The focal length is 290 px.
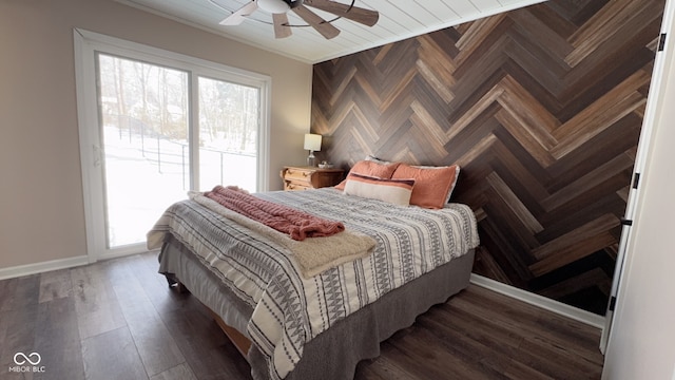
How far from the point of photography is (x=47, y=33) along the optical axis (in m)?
2.36

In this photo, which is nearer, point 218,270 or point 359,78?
point 218,270

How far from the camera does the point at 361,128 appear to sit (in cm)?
374

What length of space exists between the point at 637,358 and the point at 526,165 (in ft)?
5.81

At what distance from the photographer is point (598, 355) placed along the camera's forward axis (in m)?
1.82

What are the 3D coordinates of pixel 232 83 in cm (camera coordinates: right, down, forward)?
(-132, -133, 361)

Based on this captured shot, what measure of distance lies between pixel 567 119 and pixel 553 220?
0.80m

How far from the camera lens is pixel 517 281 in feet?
8.36

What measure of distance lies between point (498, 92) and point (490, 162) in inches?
24.5

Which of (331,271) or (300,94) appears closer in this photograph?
(331,271)

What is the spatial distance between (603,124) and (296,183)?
3096 mm

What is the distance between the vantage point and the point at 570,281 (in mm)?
2291

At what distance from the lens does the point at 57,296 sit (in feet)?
7.04

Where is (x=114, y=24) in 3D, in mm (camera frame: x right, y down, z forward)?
(-2068, -1531, 2658)

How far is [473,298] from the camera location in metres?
2.49

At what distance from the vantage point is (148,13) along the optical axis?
2822 mm

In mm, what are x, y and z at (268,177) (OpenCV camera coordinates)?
(-979, -172, 4062)

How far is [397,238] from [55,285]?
107 inches

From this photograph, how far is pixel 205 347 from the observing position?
1688mm

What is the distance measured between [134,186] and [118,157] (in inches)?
13.0

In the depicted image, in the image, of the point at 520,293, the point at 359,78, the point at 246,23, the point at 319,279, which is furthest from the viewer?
the point at 359,78

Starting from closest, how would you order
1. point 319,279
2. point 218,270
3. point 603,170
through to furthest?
point 319,279
point 218,270
point 603,170

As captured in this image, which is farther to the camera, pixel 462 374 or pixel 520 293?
pixel 520 293
